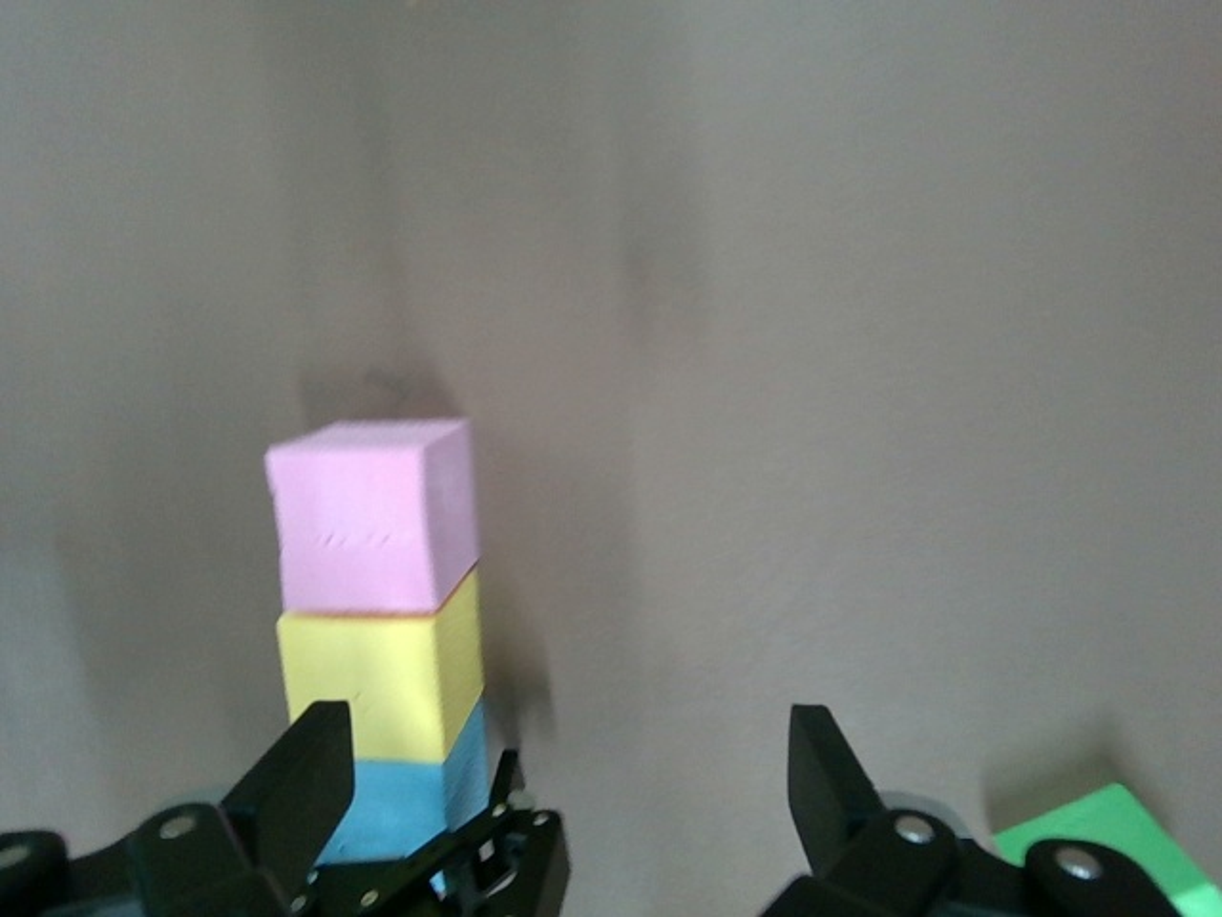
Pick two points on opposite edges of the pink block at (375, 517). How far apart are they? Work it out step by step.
Physical size ≈ 7.9 cm
Edges: (278, 522), (475, 513)
Apparent size = √((475 - 278)² + (522 - 513)²) = 197 px
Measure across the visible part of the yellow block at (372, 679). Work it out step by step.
Physical size ≈ 8.0 cm
Edges: (288, 692), (480, 663)
Apparent size = √((480 - 288)² + (692 - 663)²) = 194 px
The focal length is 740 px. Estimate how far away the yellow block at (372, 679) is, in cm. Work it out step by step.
Depth = focal length × physical size / apparent size = 740 × 8.0 / 194 = 30.5 cm
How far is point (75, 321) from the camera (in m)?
0.326
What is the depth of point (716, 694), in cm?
33.7
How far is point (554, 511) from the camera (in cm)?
32.6
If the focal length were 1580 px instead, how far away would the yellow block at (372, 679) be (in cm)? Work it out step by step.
Depth = focal length × physical size / apparent size = 1580 × 8.0 / 194 = 65.2 cm
